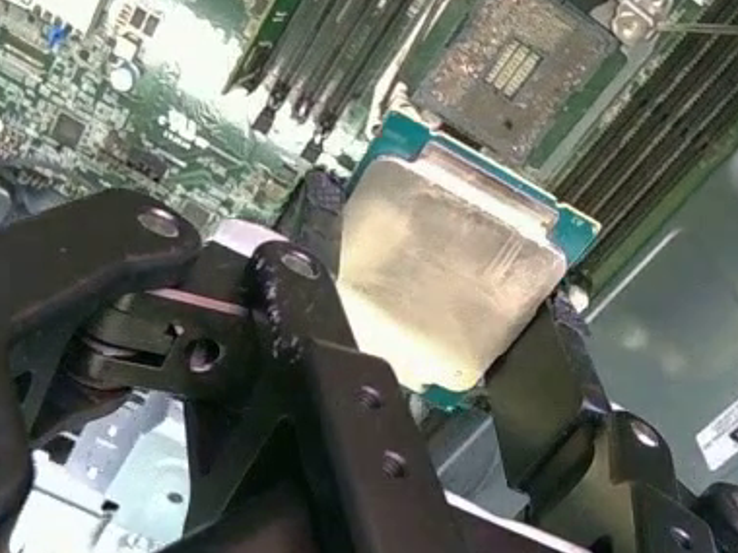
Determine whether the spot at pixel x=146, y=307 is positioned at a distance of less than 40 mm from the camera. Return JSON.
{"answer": false}
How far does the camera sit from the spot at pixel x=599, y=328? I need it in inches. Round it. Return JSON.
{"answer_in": 13}
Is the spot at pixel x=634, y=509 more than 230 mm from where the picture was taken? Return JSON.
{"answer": false}
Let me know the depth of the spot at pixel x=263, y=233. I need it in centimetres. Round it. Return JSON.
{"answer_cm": 13}
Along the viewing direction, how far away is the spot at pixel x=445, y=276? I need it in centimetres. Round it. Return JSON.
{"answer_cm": 14}
